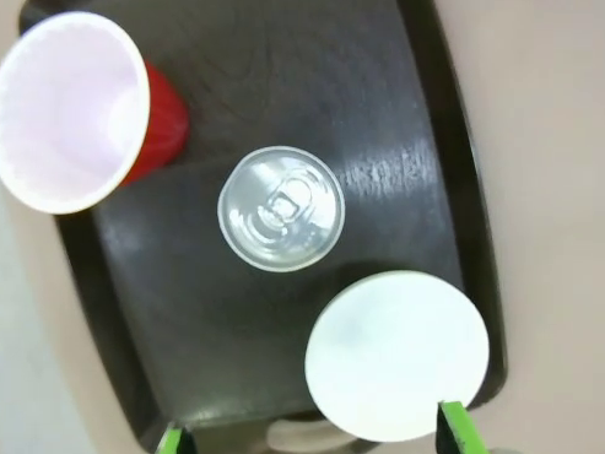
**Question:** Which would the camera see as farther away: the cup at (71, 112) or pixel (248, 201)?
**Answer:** Pixel (248, 201) is the more distant one.

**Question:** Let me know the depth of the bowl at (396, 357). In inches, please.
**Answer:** Looks like 10.3 inches.

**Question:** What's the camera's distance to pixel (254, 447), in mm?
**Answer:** Pixel (254, 447) sits about 318 millimetres away.

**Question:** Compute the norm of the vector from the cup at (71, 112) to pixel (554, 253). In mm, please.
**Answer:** It's about 356 millimetres.

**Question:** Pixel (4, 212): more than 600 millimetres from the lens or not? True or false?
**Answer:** False.

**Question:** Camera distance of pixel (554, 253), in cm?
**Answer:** I'd say 31.3 centimetres.

